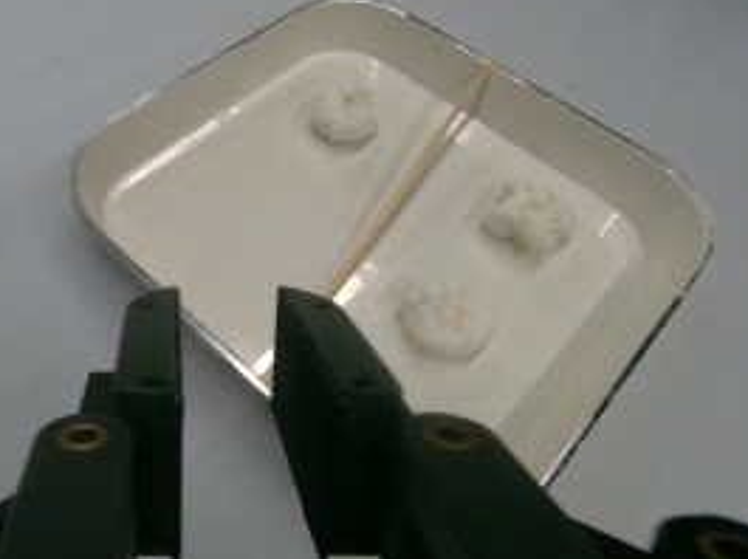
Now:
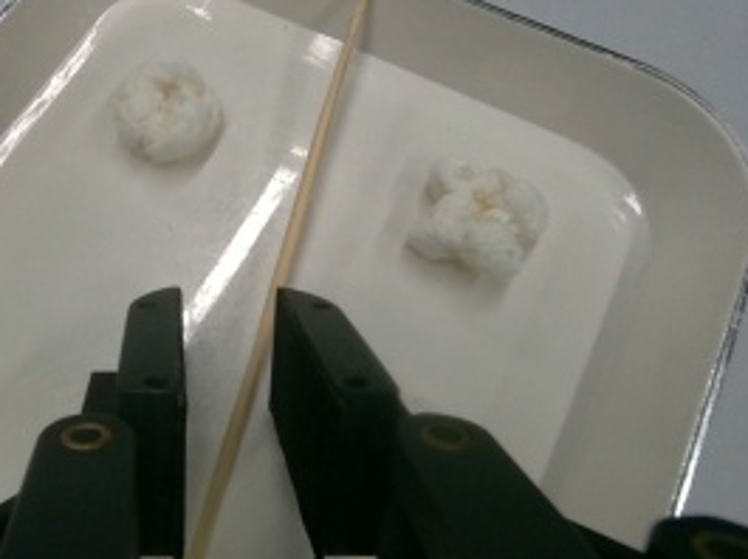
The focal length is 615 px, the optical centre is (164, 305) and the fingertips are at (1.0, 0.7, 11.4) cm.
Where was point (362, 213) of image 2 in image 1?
[454, 201]
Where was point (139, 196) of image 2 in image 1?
[314, 158]
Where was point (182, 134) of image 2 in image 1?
[354, 124]
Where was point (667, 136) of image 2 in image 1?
[661, 198]
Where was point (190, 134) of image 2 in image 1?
[359, 125]
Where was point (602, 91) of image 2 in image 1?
[624, 166]
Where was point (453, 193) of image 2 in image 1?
[517, 194]
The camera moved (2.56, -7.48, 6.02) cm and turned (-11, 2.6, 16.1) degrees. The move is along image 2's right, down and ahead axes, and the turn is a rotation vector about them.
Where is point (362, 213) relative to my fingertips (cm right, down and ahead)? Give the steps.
Same point in image 1: (454, 201)
Lens distortion: small
Corrected for the turn = (454, 201) rotated by (11, -2.6, -16.1) degrees = (380, 1)
Parallax in y = 1 - 213 = -212 px
Pixels from centre = 1 - 305 = -304 px
Depth = (focal length · move down - pixels from centre · move ahead) / parallax = (615 · (-7.48) - (-304) · 6.02) / (-212) = (-4600.2 - (-1830.08)) / (-212) = -2770.12 / (-212) = 13.1 cm
Right of the camera = (x - centre x) · depth / focal length = (362 - 164) · 13.1 / 615 = 4.2 cm
Down from the camera = (y - centre y) · depth / focal length = (213 - 305) · 13.1 / 615 = -2.0 cm
Offset = (right, down, depth) - fingertips = (4.2, -2.0, 13.1) - (1.0, 0.7, 11.4) = (3.2, -2.7, 1.7) cm
Between the fingers? no
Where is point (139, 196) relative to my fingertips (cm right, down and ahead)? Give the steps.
Same point in image 1: (314, 158)
Lens distortion: small
Corrected for the turn = (314, 158) rotated by (11, -2.6, -16.1) degrees = (228, -7)
Parallax in y = -7 - 196 = -203 px
Pixels from centre = -7 - 305 = -312 px
Depth = (focal length · move down - pixels from centre · move ahead) / parallax = (615 · (-7.48) - (-312) · 6.02) / (-203) = (-4600.2 - (-1878.24)) / (-203) = -2721.96 / (-203) = 13.4 cm
Right of the camera = (x - centre x) · depth / focal length = (139 - 164) · 13.4 / 615 = -0.5 cm
Down from the camera = (y - centre y) · depth / focal length = (196 - 305) · 13.4 / 615 = -2.4 cm
Offset = (right, down, depth) - fingertips = (-0.5, -2.4, 13.4) - (1.0, 0.7, 11.4) = (-1.5, -3.1, 2.0) cm
Between the fingers? no
